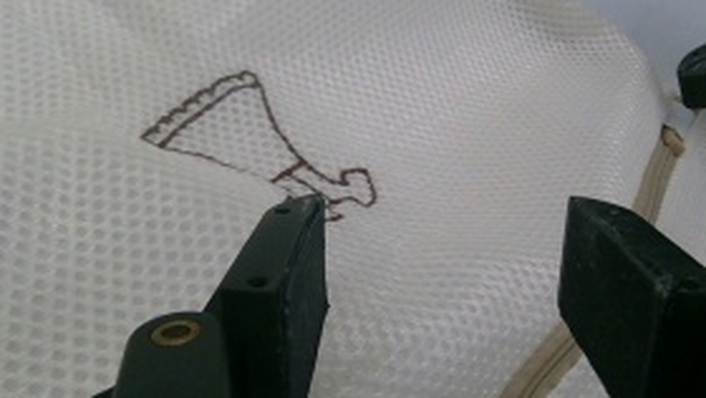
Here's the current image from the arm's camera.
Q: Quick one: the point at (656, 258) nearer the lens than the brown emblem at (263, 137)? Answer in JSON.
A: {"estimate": true}
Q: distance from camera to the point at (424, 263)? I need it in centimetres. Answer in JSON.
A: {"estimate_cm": 18.2}
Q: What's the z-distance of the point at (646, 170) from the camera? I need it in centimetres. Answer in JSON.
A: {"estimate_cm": 24.1}
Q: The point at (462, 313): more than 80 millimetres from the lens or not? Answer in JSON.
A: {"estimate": true}
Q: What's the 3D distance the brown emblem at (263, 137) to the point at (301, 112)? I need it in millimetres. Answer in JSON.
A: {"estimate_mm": 19}
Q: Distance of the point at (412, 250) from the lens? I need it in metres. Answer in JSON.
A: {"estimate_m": 0.187}
